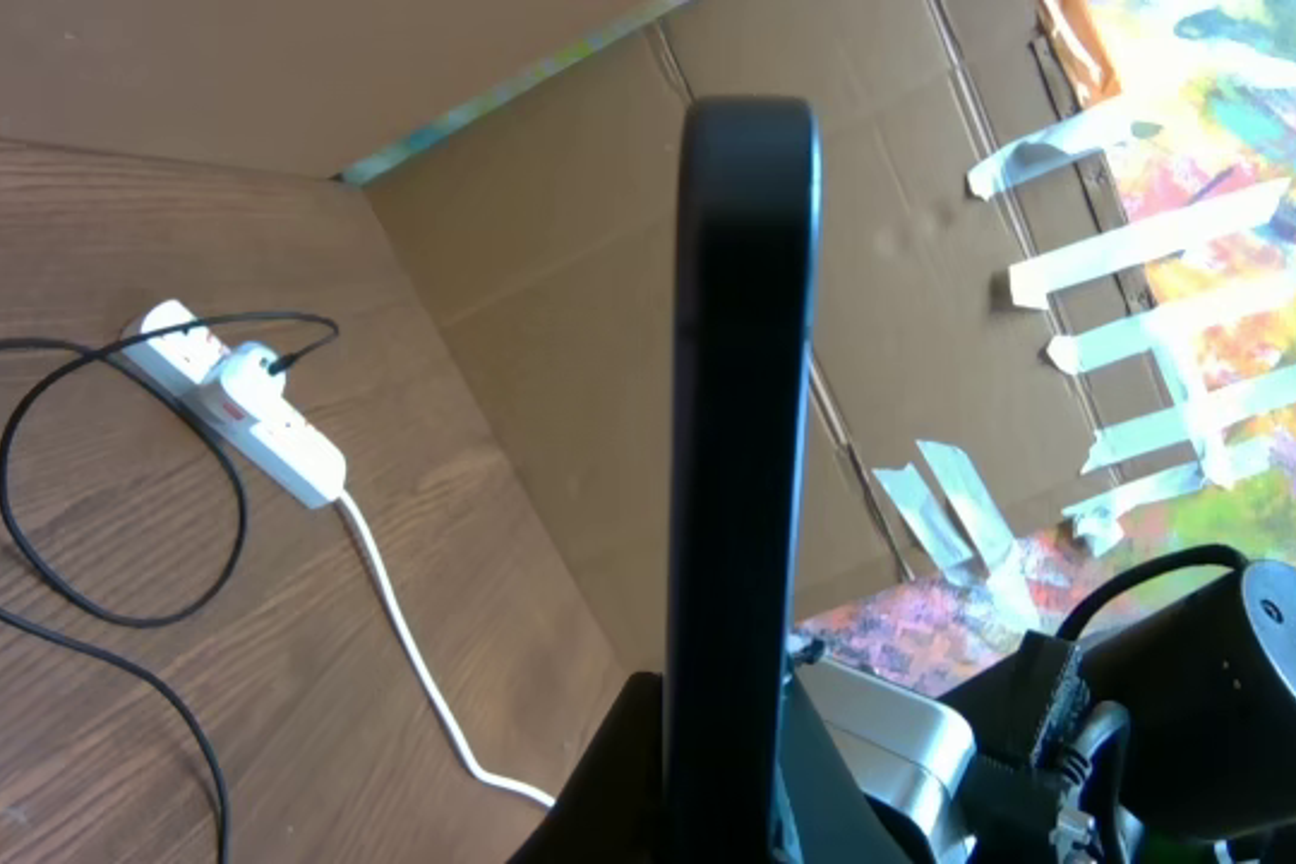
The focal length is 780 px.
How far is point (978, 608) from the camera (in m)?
1.103
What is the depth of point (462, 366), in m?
1.083
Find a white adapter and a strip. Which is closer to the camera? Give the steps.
White adapter: at (217, 382), depth ≈ 58.7 cm
Strip: at (1237, 212), depth ≈ 94.4 cm
Comparison: 58.7 < 94.4
Closer to the camera: white adapter
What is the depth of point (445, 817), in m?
0.677
